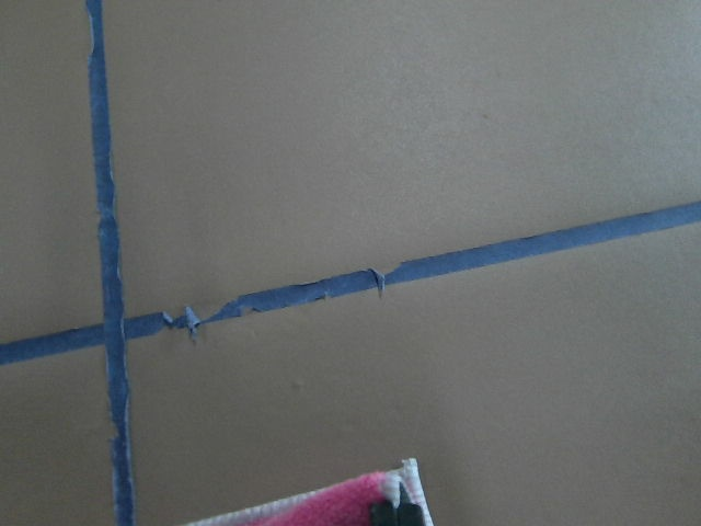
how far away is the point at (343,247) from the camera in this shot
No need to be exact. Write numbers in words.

Twenty-four centimetres.

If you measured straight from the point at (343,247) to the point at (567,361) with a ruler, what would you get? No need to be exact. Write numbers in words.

Eleven centimetres.

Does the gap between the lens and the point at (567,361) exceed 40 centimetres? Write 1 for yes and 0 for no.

0

